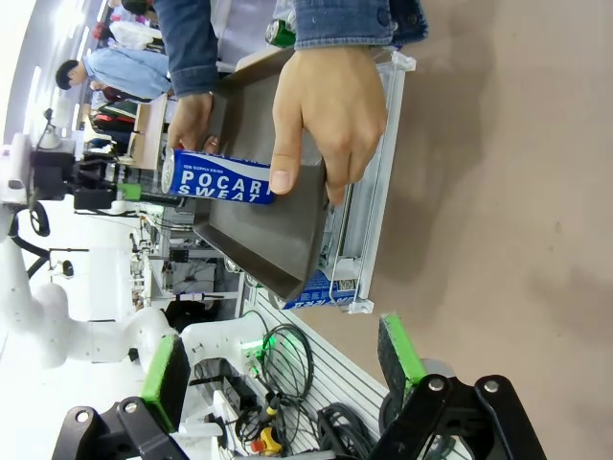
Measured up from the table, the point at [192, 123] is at 0.21 meters.
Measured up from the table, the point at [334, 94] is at 0.21 meters.
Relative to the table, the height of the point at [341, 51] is 0.21 meters.
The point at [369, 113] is 0.18 meters above the table.
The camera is 0.38 meters above the table.
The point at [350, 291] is 0.03 meters above the table.
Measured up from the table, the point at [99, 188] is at 0.37 meters.
